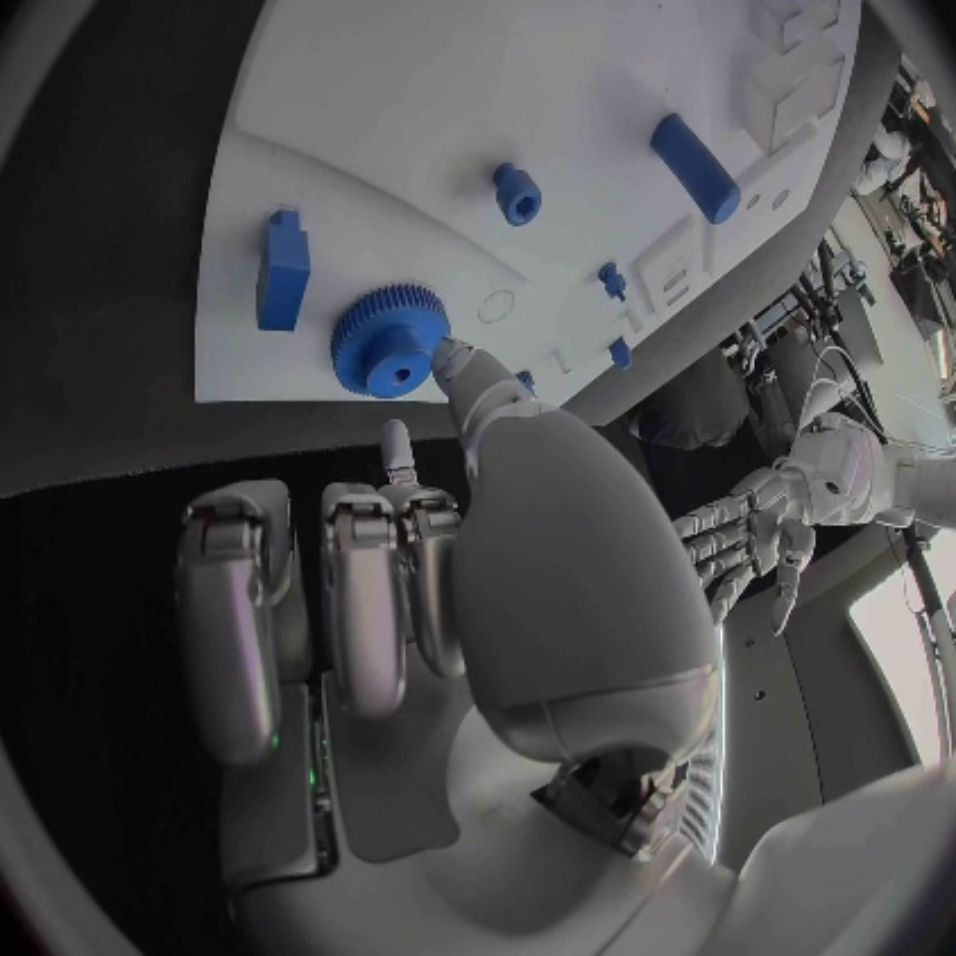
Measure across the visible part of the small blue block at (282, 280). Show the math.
Actual size ≈ 3.0 cm
Edges: (277, 329), (291, 209)
Size in pixels = √((291 − 277)² + (329 − 209)²) = 121 px
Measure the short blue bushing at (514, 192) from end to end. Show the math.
Actual size ≈ 1.6 cm
Edges: (499, 169), (532, 218)
Size in pixels = √((532 − 499)² + (218 − 169)²) = 59 px
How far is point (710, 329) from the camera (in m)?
0.432
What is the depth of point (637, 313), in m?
0.246
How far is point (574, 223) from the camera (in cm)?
11.4
